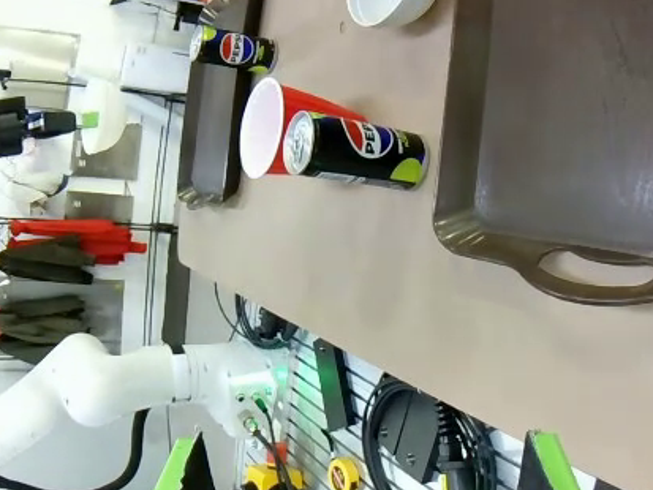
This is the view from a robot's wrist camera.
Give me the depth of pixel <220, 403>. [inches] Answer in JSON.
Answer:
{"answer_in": 39.5}
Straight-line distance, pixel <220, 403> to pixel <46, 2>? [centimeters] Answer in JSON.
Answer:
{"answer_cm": 389.4}
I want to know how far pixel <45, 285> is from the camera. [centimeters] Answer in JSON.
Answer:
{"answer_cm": 389.5}
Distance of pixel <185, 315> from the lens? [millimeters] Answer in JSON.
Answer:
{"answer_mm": 4458}
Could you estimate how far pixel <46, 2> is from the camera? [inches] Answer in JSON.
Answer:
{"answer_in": 144.7}
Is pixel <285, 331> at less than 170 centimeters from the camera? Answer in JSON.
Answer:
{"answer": true}
